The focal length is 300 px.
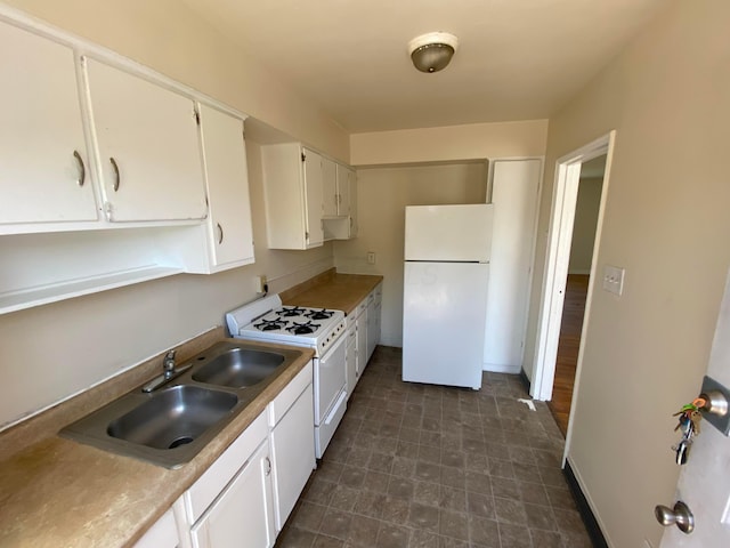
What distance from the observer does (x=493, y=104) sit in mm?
2316

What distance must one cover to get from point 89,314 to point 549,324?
114 inches

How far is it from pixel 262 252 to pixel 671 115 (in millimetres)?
2267

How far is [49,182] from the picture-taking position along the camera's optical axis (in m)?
0.79

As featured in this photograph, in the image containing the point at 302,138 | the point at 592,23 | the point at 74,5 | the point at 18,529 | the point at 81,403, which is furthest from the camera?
the point at 302,138

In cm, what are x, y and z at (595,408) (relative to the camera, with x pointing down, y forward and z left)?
(72, 163, -124)

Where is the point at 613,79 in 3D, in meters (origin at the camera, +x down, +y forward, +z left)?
(-1.04, 1.62, -1.33)

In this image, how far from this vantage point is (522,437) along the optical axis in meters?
2.23

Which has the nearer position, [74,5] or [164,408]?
[74,5]

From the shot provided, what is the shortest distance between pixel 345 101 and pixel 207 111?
1.23 meters

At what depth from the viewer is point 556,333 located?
2502 mm

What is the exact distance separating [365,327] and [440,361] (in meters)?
0.77

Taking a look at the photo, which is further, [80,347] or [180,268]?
[180,268]

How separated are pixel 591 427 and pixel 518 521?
0.64m

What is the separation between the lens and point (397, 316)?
3688mm

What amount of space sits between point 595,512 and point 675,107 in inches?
74.0

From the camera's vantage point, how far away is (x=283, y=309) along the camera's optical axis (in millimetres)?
2299

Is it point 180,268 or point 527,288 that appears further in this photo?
point 527,288

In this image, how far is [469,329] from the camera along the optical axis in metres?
2.72

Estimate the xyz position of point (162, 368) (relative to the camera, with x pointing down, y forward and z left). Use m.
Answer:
(0.45, 1.44, 0.96)

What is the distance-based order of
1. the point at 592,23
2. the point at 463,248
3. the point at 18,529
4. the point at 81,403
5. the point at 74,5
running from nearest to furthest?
the point at 18,529, the point at 74,5, the point at 81,403, the point at 592,23, the point at 463,248

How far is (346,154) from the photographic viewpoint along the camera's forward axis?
3.07m

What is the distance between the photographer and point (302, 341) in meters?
1.75
